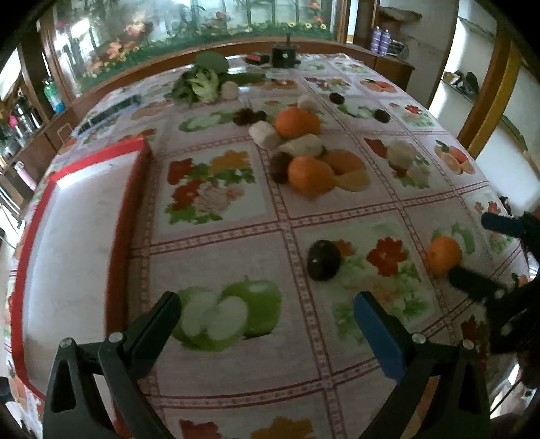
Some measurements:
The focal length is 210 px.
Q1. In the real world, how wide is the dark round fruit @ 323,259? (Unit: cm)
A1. 2.6

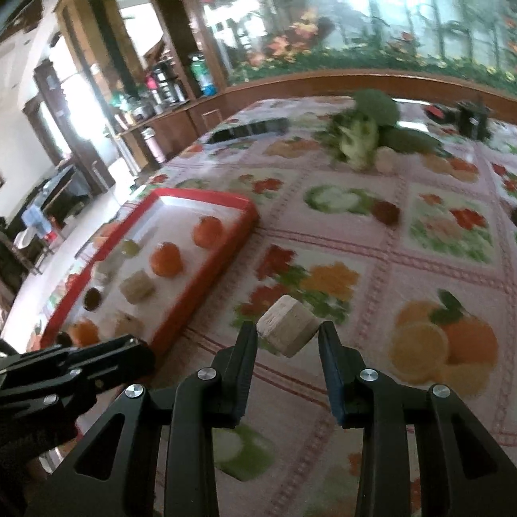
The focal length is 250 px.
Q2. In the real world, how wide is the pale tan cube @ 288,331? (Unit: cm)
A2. 2.5

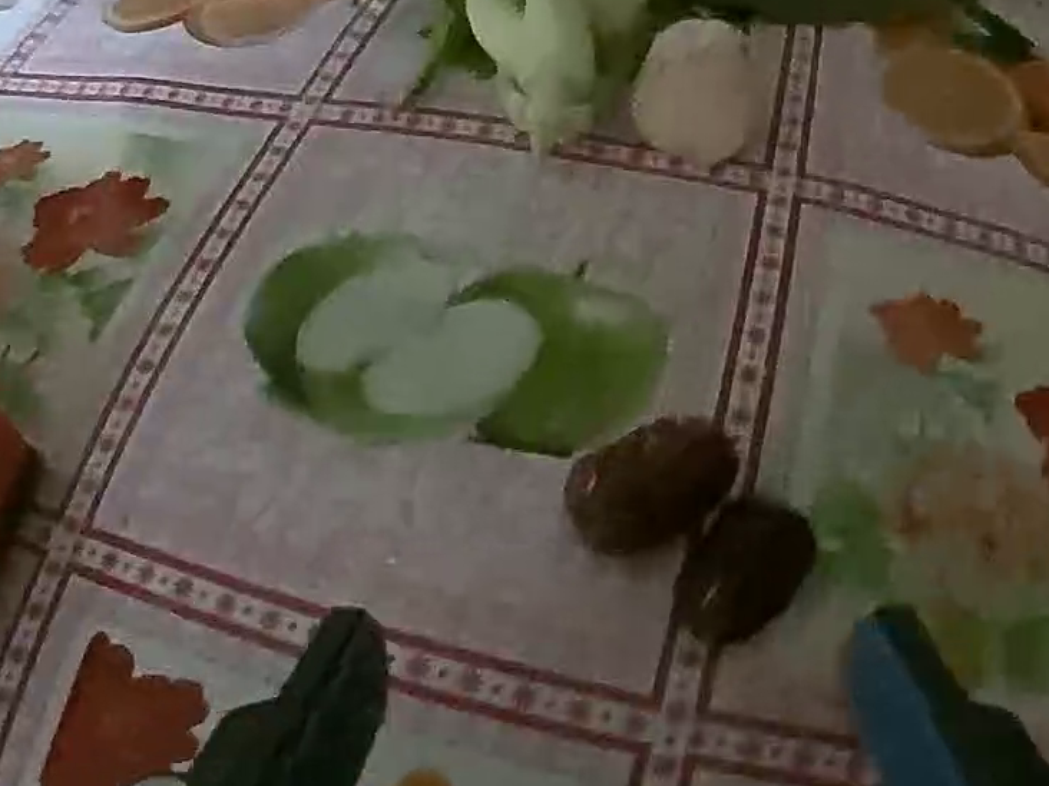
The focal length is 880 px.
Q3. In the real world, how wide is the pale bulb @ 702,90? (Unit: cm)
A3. 2.7

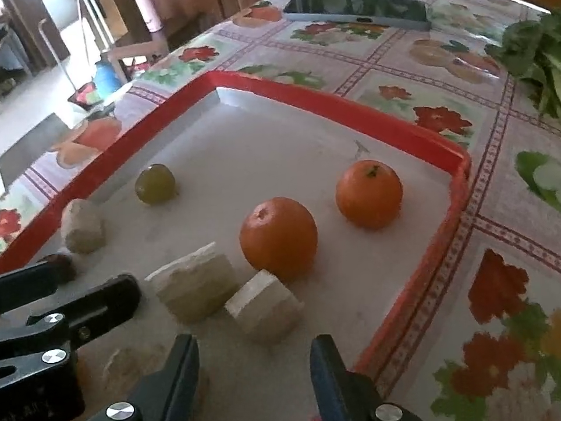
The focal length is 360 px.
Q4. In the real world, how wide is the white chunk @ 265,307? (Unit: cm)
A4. 2.5

